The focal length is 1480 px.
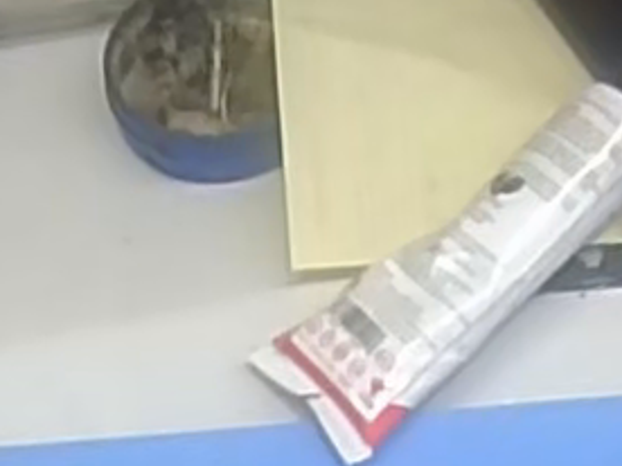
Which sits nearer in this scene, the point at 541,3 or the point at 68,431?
the point at 68,431

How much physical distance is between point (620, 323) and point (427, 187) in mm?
62

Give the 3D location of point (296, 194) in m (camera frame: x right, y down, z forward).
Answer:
(-0.004, -0.010, 0.394)

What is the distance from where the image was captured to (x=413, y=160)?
15.75 inches

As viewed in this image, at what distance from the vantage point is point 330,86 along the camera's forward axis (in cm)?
40.4

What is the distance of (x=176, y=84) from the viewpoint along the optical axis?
425mm

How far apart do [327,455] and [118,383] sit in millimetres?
61

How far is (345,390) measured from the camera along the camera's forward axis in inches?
14.02

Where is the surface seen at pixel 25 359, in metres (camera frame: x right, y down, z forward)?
(-0.075, 0.033, 0.389)

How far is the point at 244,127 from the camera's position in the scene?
41.7 centimetres

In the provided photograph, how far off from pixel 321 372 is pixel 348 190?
5.6 centimetres

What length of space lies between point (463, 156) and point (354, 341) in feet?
0.223

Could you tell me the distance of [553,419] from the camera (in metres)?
0.361

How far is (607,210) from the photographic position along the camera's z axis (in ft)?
1.205

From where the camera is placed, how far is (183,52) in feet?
1.397

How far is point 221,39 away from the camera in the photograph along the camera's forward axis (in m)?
0.429

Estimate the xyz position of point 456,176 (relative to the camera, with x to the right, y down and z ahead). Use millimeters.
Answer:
(39, -15, 399)

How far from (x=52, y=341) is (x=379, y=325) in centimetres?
9.0

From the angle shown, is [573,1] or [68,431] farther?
[573,1]
